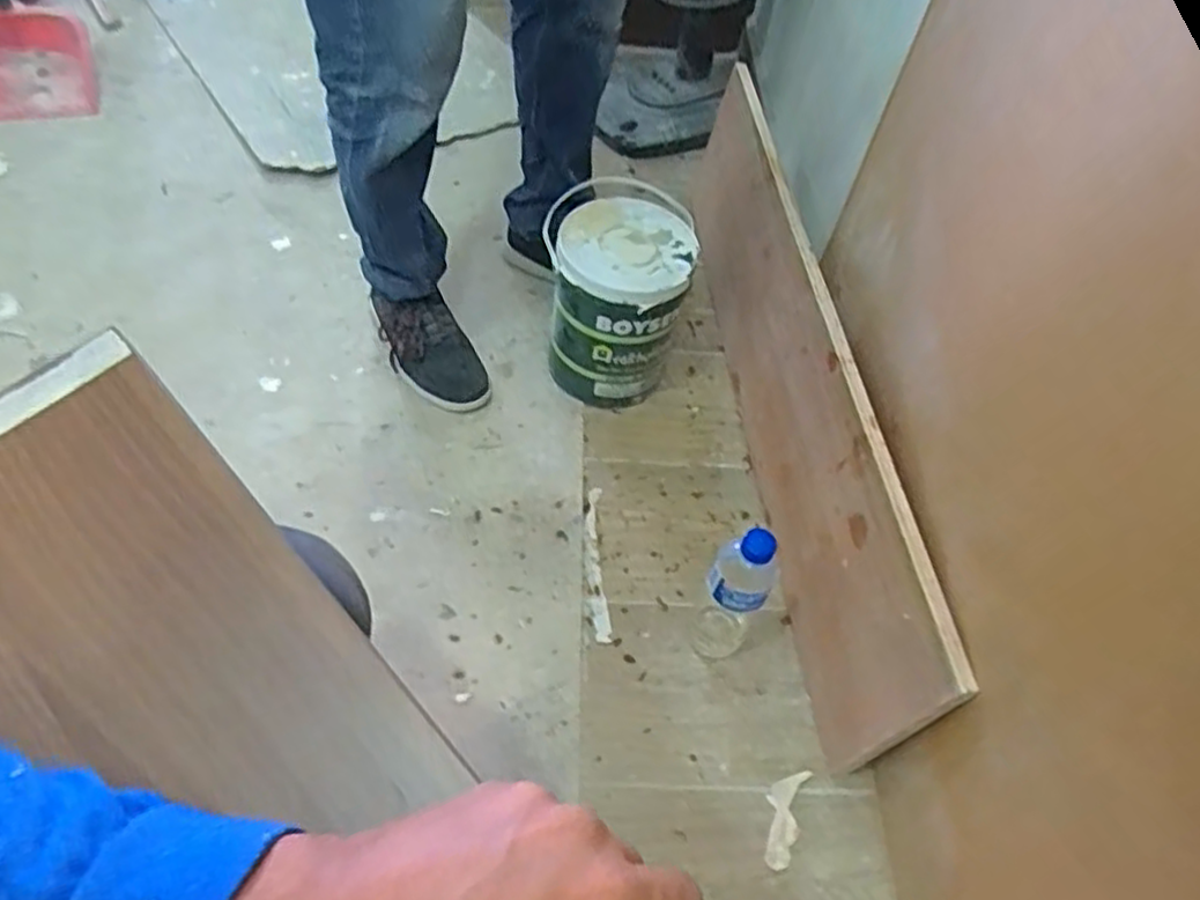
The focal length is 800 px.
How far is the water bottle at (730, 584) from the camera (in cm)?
82.9
